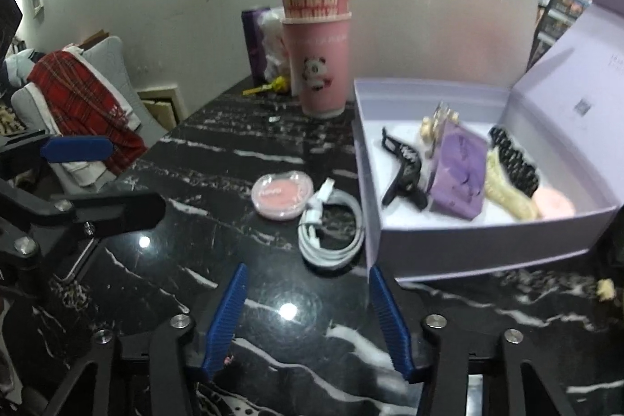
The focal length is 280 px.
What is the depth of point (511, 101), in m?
0.281
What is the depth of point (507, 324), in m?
0.138
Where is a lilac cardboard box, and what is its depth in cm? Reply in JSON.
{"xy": [472, 246], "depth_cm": 15.0}
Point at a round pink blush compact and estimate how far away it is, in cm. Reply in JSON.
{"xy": [282, 196], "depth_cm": 24.1}
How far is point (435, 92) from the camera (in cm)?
30.1
